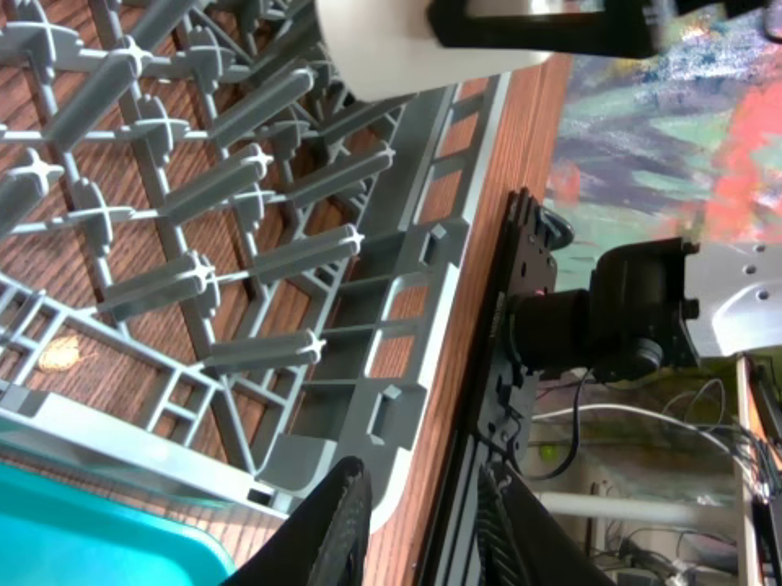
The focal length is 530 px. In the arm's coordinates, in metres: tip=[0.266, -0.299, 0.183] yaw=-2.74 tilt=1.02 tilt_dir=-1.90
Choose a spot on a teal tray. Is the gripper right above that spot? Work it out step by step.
Teal tray: pixel (2, 528)
Spot straight below the gripper: (186, 454)
Gap right in the image ≈ -0.023 m
Gap up in the image ≈ -0.031 m
Image right, in the arm's axes = (cos(yaw), sin(yaw)) = (cos(-2.74), sin(-2.74)) = (-0.920, -0.391)
Image up, in the arm's axes = (-sin(yaw), cos(yaw)) = (0.391, -0.920)
Move = gap right × image right + gap up × image up = -0.023 × (-0.920, -0.391) + (-0.031) × (0.391, -0.920) = (0.009, 0.038) m
Target = tip + move = (0.266, -0.299) + (0.009, 0.038) = (0.275, -0.261) m
Length of the move = √(0.009² + 0.038²) = 0.039 m
Lined up (within 0.02 m)? 0.039 ≥ 0.02, so no
